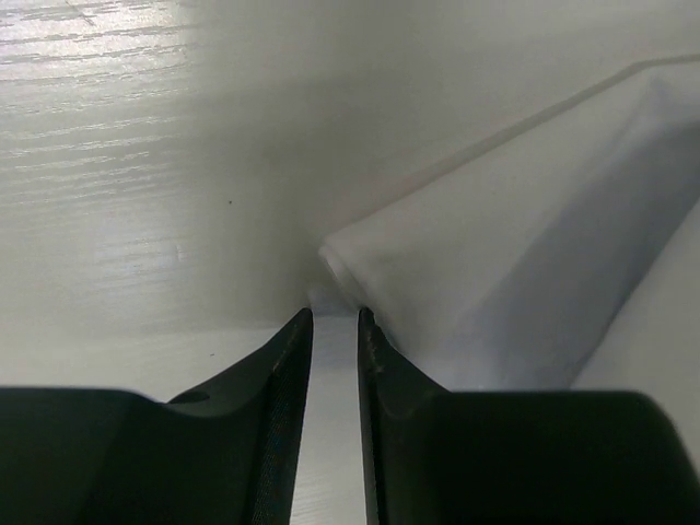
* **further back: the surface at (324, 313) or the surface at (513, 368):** the surface at (513, 368)
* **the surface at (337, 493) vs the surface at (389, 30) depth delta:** 11.1 cm
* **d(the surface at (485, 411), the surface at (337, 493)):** 21.2 cm
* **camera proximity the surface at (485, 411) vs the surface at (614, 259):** the surface at (485, 411)
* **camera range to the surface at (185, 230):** 12.4 cm
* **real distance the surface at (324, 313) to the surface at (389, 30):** 9.0 cm
